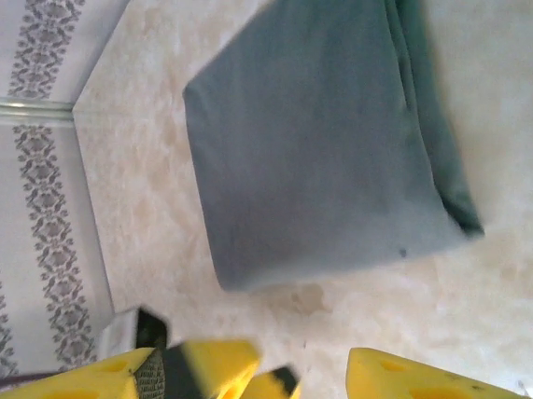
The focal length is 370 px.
**the fabric at (x=328, y=163) relative to the jaws, all three axes please
Answer in m.**
Right: 0.052 metres, up: 0.003 metres, forward: 0.176 metres

